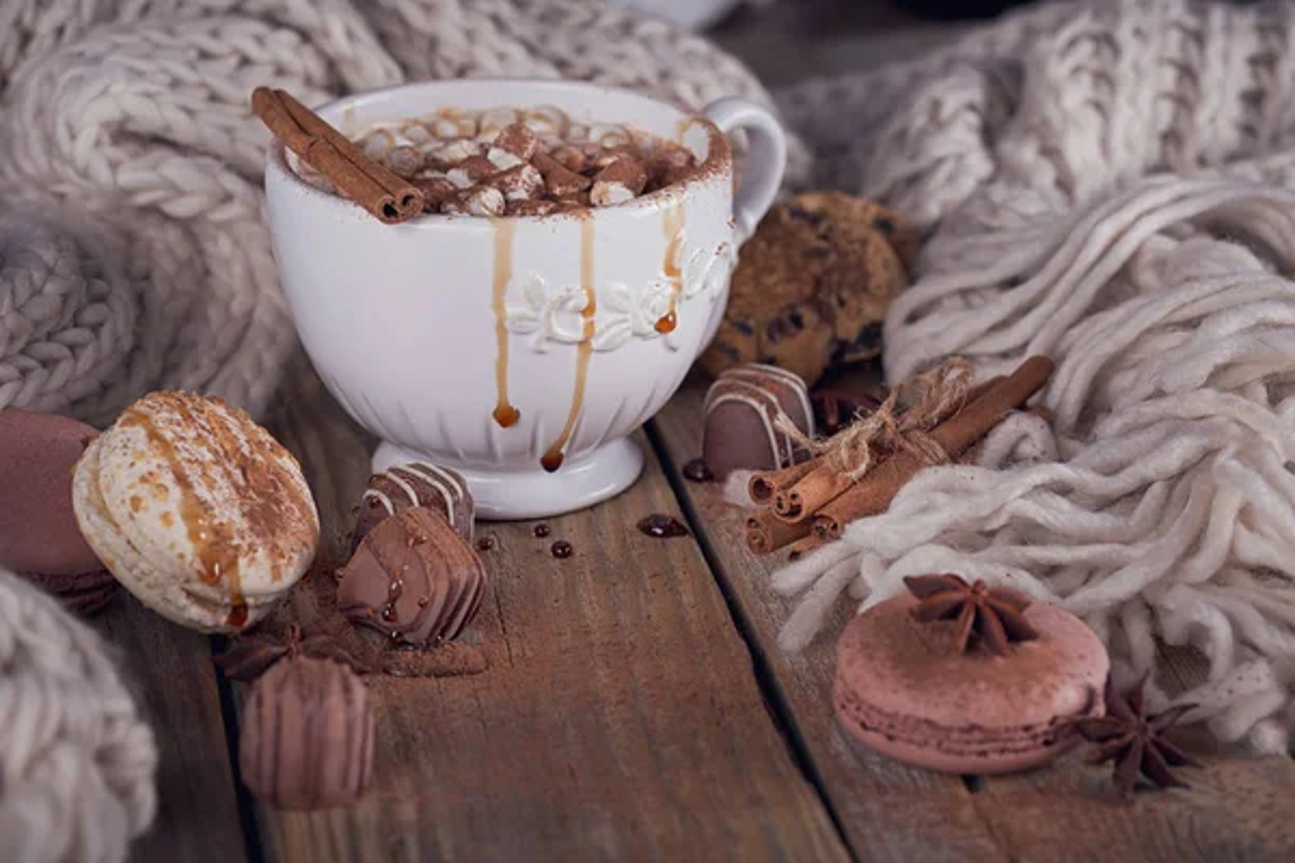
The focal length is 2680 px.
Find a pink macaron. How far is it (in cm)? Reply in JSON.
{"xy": [965, 689], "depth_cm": 48.3}
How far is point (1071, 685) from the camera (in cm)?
48.8
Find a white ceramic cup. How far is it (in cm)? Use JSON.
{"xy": [521, 300], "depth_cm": 54.3}
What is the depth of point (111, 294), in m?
0.605
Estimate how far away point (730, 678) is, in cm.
52.6
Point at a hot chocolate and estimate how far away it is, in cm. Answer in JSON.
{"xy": [519, 162], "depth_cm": 57.4}
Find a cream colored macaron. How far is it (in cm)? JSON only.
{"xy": [197, 510], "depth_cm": 51.2}
